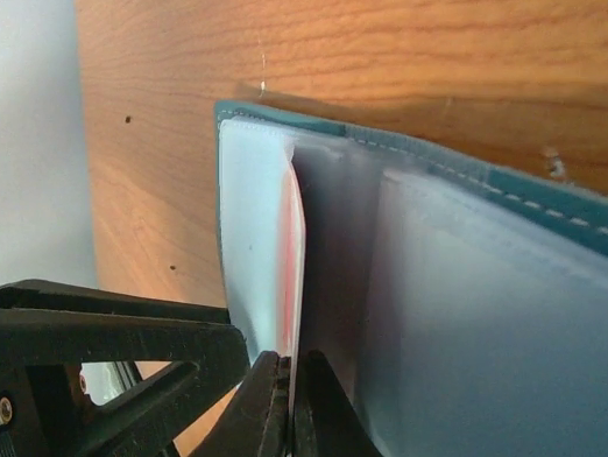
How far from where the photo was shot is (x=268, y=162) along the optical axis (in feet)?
0.39

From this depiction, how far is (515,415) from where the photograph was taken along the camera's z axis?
70 millimetres

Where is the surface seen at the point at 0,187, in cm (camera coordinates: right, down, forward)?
(-32.5, -4.4, 47.2)

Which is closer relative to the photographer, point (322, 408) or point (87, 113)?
point (322, 408)

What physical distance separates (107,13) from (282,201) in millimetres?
253

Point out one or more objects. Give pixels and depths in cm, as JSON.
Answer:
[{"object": "red-and-white credit card", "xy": [295, 240], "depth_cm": 11.1}, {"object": "holder", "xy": [500, 189], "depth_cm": 6.9}]

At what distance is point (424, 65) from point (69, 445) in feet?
0.46

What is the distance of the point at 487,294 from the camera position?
0.07m

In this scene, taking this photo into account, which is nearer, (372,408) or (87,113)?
(372,408)

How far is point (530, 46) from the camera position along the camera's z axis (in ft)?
0.21

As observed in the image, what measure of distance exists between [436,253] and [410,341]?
0.02 metres

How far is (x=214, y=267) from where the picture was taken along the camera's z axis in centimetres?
18.2

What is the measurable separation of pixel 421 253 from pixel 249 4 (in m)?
0.09

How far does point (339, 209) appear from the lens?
0.331 feet

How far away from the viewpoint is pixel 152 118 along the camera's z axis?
231 millimetres

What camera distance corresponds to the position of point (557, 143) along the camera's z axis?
62 mm

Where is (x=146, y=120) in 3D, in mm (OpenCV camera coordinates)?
(-85, -58, 240)

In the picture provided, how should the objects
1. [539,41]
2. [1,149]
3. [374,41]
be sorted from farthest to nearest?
[1,149]
[374,41]
[539,41]
